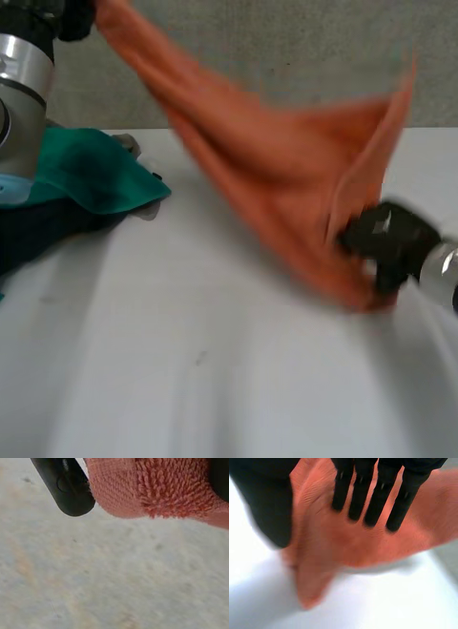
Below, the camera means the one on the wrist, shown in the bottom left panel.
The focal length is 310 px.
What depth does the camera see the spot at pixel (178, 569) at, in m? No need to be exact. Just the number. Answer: 0.53
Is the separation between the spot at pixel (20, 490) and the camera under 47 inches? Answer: Yes
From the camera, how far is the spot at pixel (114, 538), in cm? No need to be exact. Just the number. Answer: 56
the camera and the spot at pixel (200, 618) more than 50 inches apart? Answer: No
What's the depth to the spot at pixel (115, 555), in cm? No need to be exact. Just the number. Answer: 55
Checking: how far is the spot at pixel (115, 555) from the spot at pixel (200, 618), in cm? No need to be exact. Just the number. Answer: 18
